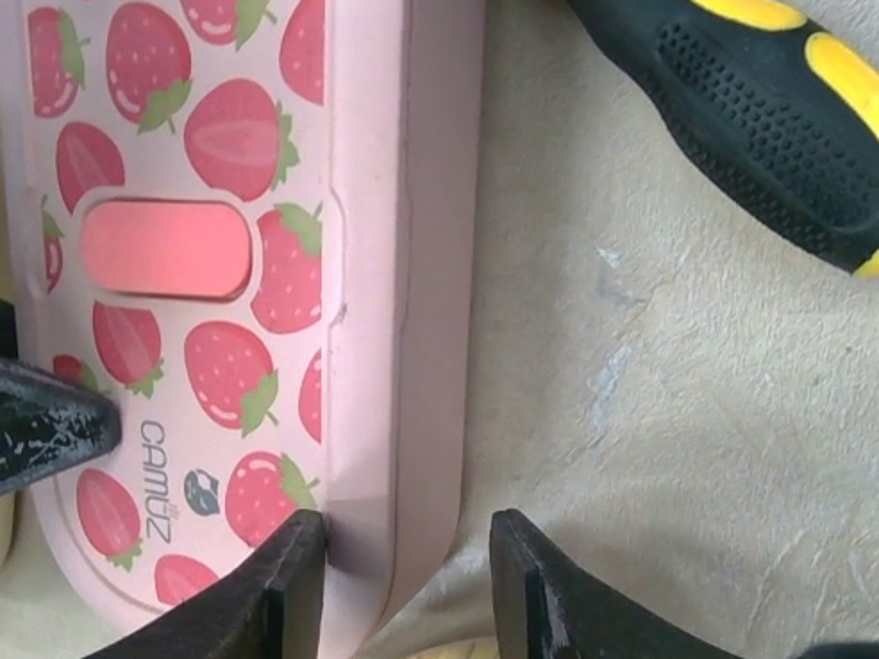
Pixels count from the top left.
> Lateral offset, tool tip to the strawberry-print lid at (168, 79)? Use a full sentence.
I need to move sideways to line up with the strawberry-print lid at (168, 79), and the move is 45 mm left.
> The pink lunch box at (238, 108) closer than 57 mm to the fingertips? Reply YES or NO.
NO
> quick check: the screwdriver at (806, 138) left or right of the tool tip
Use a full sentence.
Horizontally, the screwdriver at (806, 138) is offset from the gripper to the right.
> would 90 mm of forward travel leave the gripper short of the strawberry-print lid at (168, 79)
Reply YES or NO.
NO
